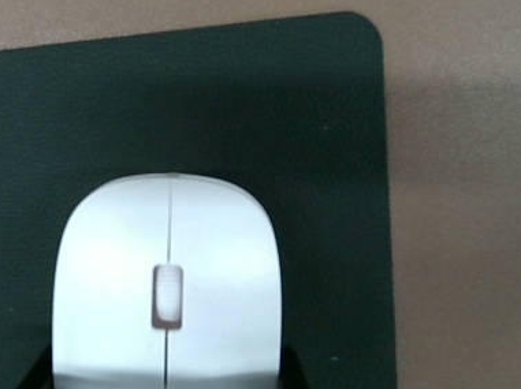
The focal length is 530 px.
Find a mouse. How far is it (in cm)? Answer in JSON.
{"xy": [166, 287], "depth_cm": 13.6}
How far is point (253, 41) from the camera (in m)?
0.153
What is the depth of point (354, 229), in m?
0.163
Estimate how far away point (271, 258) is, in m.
0.136
